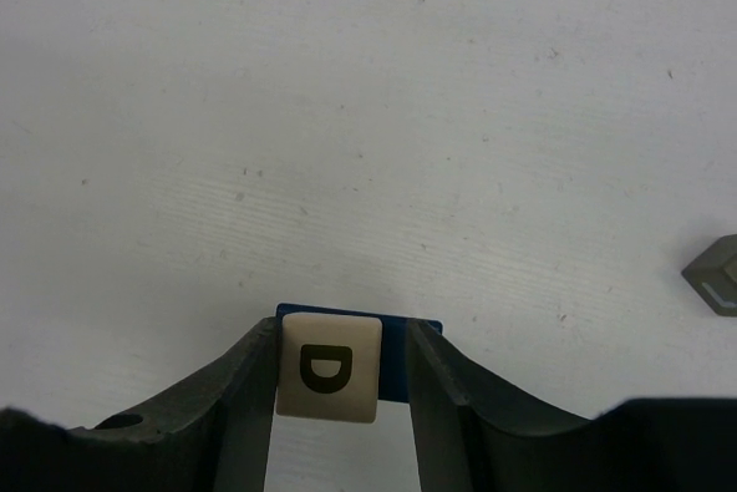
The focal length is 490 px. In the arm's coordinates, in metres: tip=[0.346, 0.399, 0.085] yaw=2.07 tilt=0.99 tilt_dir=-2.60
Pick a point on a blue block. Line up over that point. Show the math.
Blue block: at (392, 386)
Where the gripper would land: (344, 321)
Offset right in the picture: about 0.015 m
Offset up in the picture: about -0.018 m
Picture right, in the arm's axes = (cos(yaw), sin(yaw)) = (cos(2.07), sin(2.07)) = (-0.479, 0.878)
Picture up, in the arm's axes = (-sin(yaw), cos(yaw)) = (-0.878, -0.479)
Move = offset right * picture right + offset up * picture up = 0.015 * (-0.479, 0.878) + (-0.018) * (-0.878, -0.479) = (0.009, 0.022) m
New position = tip + move = (0.346, 0.399) + (0.009, 0.022) = (0.355, 0.421) m
Length of the move = sqrt(0.009^2 + 0.022^2) = 0.024 m
Lined up to begin with (within 0.02 m)? 0.024 >= 0.02, so no
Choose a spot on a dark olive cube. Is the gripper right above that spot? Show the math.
Dark olive cube: at (710, 273)
Where the gripper would land: (344, 321)
Offset right in the picture: about 0.160 m
Offset up in the picture: about 0.021 m
Picture right, in the arm's axes = (cos(yaw), sin(yaw)) = (cos(2.07), sin(2.07)) = (-0.479, 0.878)
Picture up, in the arm's axes = (-sin(yaw), cos(yaw)) = (-0.878, -0.479)
Move = offset right * picture right + offset up * picture up = 0.160 * (-0.479, 0.878) + 0.021 * (-0.878, -0.479) = (-0.095, 0.130) m
New position = tip + move = (0.346, 0.399) + (-0.095, 0.130) = (0.251, 0.529) m
Length of the move = sqrt((-0.095)^2 + 0.130^2) = 0.161 m
Lined up (within 0.02 m)? 0.161 >= 0.02, so no
